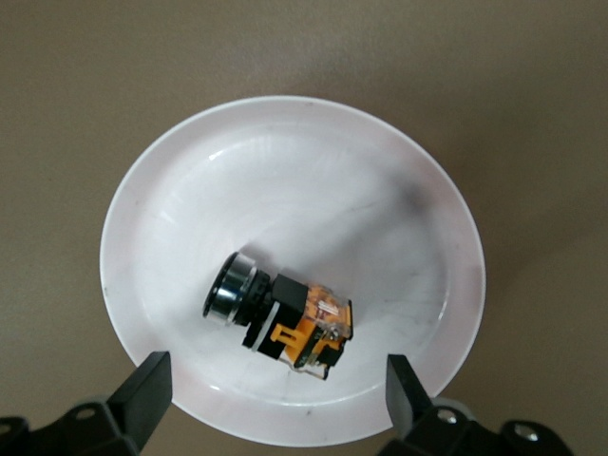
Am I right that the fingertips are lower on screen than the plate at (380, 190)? yes
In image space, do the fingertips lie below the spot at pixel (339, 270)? yes
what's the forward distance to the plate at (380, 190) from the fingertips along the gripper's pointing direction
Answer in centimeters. 2.0
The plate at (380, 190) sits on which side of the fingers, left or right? right
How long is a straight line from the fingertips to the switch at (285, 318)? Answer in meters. 0.020
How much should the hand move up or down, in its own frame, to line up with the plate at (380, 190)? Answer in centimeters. up: 7.7
